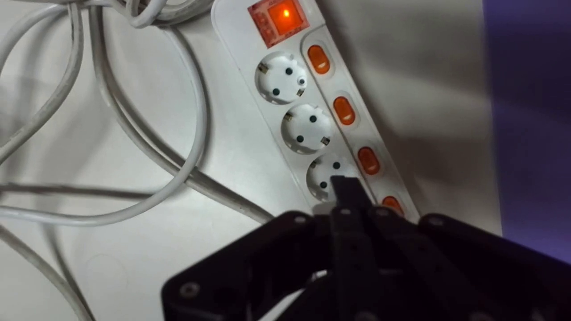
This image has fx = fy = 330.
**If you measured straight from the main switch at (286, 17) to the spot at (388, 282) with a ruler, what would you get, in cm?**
20.4

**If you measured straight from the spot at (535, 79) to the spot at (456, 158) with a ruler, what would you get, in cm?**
8.6

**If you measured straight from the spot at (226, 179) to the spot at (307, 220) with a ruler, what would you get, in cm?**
18.2

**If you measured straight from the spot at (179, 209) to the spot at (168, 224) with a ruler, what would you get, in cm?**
1.8

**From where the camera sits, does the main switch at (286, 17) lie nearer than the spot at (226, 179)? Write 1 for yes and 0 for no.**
1

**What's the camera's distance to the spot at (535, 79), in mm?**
263

